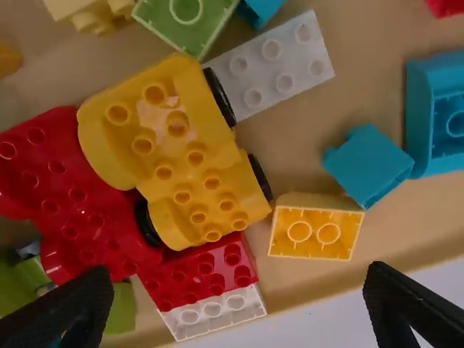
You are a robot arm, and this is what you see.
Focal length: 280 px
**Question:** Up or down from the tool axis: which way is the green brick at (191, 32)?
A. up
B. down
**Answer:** A

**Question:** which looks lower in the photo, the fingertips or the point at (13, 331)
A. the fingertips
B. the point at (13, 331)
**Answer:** B

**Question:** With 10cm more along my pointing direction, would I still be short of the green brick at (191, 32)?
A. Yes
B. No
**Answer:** B

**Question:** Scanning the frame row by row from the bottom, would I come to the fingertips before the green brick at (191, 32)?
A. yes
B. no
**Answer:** A

